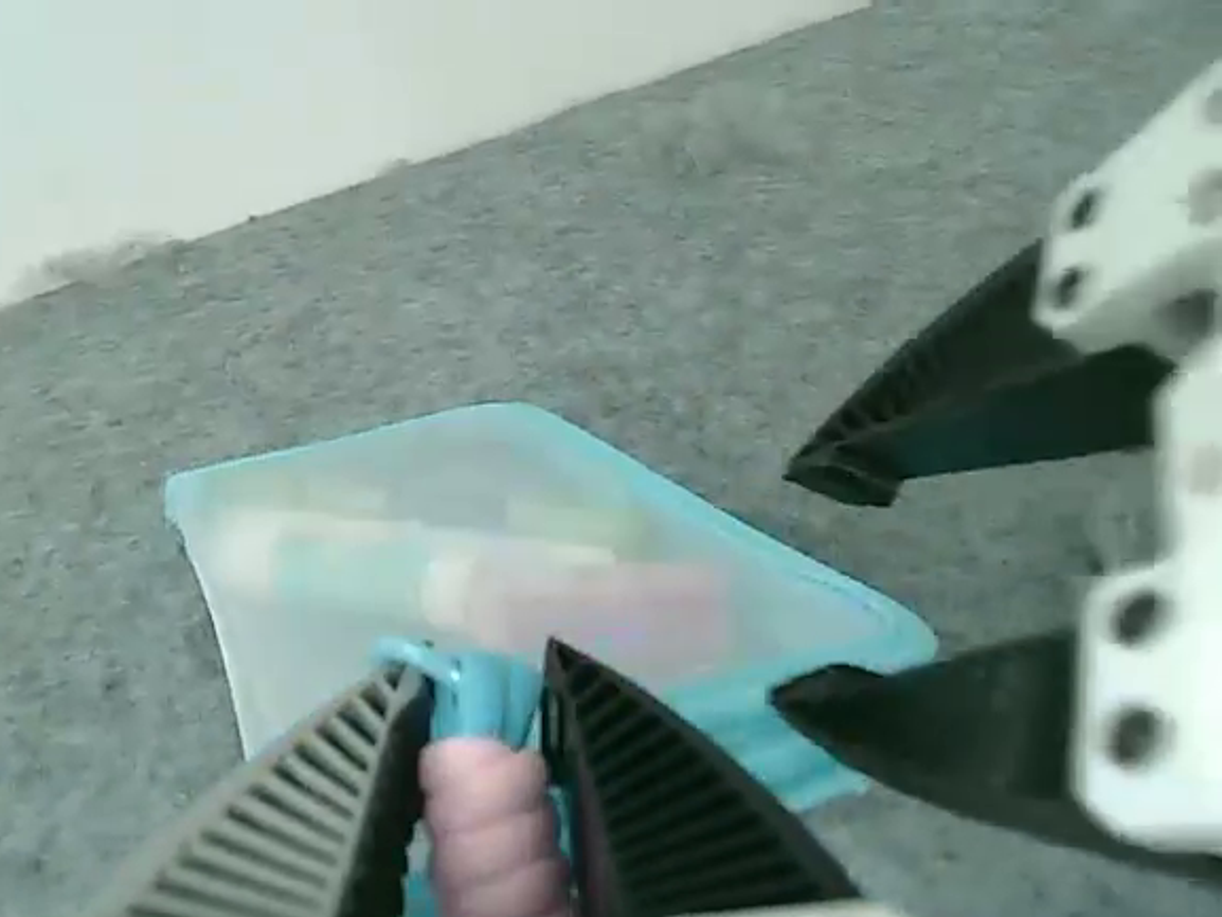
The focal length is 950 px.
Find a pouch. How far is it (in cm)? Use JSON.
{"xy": [502, 530], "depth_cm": 29.1}
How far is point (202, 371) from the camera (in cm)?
38.0
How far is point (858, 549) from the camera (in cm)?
29.3
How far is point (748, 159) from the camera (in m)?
0.450
